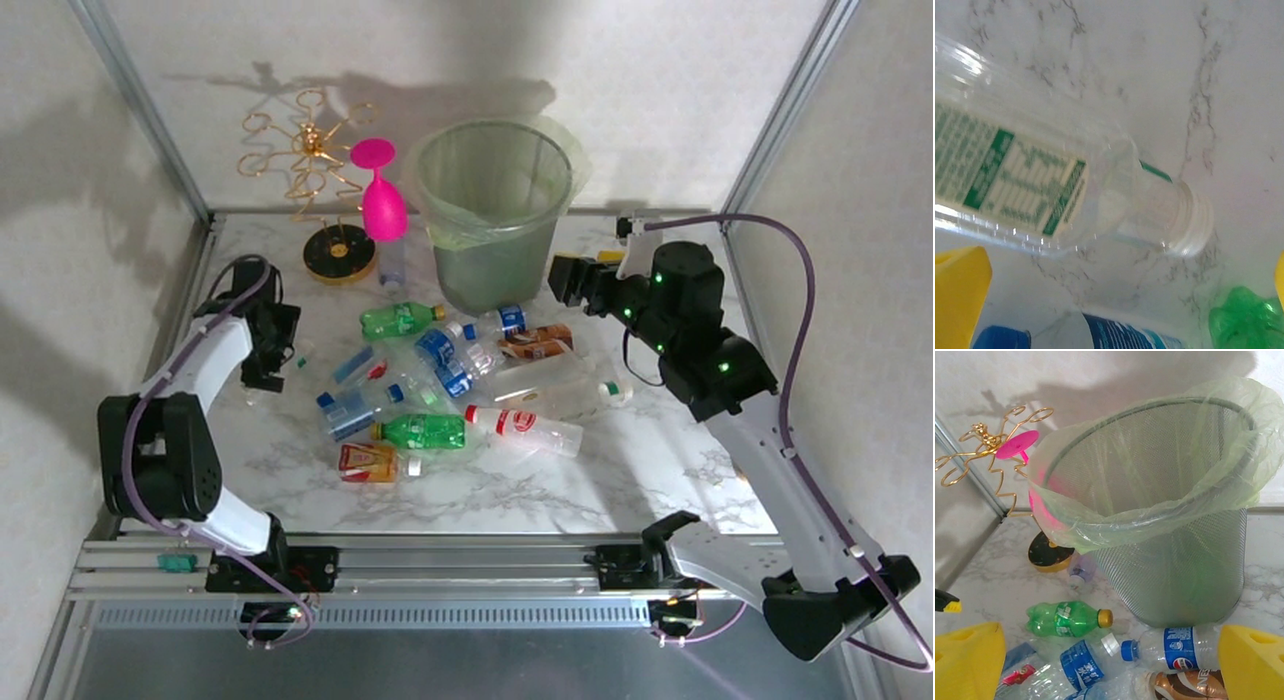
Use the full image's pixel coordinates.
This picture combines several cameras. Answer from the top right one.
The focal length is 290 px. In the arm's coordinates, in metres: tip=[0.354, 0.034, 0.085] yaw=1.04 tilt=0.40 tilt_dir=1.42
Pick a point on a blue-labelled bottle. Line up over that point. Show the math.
Blue-labelled bottle: at (1115, 337)
Going straight down, the gripper lands at: (1083, 181)
Offset right in the image ≈ 0.008 m
Offset up in the image ≈ -0.094 m
Image right, in the arm's axes = (cos(yaw), sin(yaw)) = (cos(1.04), sin(1.04)) = (0.506, 0.862)
Image up, in the arm's axes = (-sin(yaw), cos(yaw)) = (-0.862, 0.506)
Move = offset right * image right + offset up * image up = 0.008 * (0.506, 0.862) + (-0.094) * (-0.862, 0.506) = (0.085, -0.041) m
New position = tip + move = (0.354, 0.034) + (0.085, -0.041) = (0.439, -0.007) m
Length of the move = sqrt(0.085^2 + (-0.041)^2) = 0.094 m
Lined up already (within 0.02 m)? 0.094 >= 0.02, so no
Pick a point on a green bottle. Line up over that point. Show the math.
Green bottle: at (1244, 325)
Going straight down, the gripper lands at: (1083, 181)
Offset right in the image ≈ 0.100 m
Offset up in the image ≈ -0.112 m
Image right, in the arm's axes = (cos(yaw), sin(yaw)) = (cos(1.04), sin(1.04)) = (0.506, 0.862)
Image up, in the arm's axes = (-sin(yaw), cos(yaw)) = (-0.862, 0.506)
Move = offset right * image right + offset up * image up = 0.100 * (0.506, 0.862) + (-0.112) * (-0.862, 0.506) = (0.147, 0.030) m
New position = tip + move = (0.354, 0.034) + (0.147, 0.030) = (0.501, 0.064) m
Length of the move = sqrt(0.147^2 + 0.030^2) = 0.150 m
Lined up already (within 0.02 m)? 0.150 >= 0.02, so no
